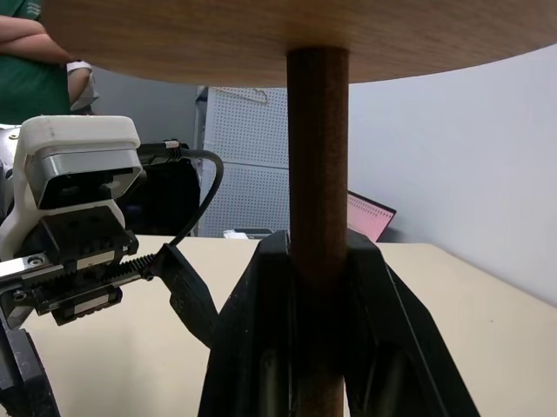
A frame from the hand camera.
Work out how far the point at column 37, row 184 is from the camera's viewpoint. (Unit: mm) approximately 132 millimeters
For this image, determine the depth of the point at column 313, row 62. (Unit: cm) approximately 6.9 centimeters
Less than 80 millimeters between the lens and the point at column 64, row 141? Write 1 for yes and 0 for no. 0
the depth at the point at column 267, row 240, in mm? approximately 81 millimeters
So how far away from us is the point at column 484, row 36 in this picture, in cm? approximately 6.8 centimeters
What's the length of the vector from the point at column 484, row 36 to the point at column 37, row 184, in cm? approximately 15.1 centimeters
